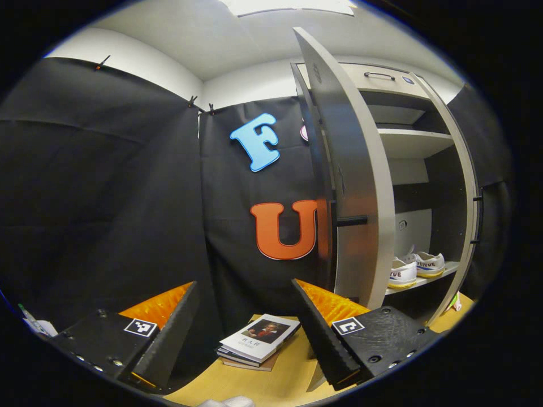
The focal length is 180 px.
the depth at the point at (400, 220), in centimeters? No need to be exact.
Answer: Measured from the camera, the point at (400, 220) is 56 cm away.
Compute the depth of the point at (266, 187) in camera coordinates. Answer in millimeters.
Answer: Relative to the camera, the point at (266, 187) sits at a depth of 889 mm.
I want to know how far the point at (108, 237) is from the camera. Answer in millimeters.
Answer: The depth of the point at (108, 237) is 385 mm.
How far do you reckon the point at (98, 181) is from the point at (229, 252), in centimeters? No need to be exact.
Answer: The distance separating the point at (98, 181) and the point at (229, 252) is roughly 69 cm.
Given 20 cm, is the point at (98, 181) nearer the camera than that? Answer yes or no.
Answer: no
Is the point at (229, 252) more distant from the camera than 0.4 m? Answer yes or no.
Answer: yes
